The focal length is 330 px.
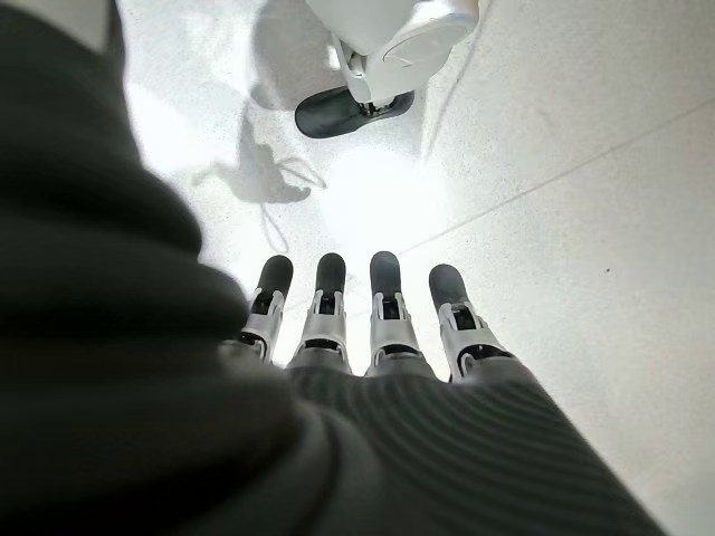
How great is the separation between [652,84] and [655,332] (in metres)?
0.355

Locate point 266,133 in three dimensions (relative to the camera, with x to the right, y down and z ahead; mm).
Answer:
(-92, -202, 488)

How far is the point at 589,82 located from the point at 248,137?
0.469 meters

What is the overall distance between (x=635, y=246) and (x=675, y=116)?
17.9 centimetres

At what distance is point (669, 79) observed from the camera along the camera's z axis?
42.3 centimetres

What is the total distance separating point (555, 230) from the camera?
48.0cm

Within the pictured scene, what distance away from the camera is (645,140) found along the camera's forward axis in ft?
1.454

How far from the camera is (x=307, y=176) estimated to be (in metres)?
0.496

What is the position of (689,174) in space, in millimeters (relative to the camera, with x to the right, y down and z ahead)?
(499, -133, 447)

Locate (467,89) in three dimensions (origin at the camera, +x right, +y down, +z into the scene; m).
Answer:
(0.187, -0.245, 0.449)

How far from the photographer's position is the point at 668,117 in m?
0.434

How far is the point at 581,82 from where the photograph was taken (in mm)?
435

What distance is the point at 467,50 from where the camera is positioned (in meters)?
0.437

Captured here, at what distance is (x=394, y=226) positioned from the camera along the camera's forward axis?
502 mm

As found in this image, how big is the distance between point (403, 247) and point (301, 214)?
16.5cm

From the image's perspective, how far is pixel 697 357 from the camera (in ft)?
1.646

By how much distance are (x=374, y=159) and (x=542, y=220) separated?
0.844 ft

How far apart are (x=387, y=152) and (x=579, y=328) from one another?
0.400 metres
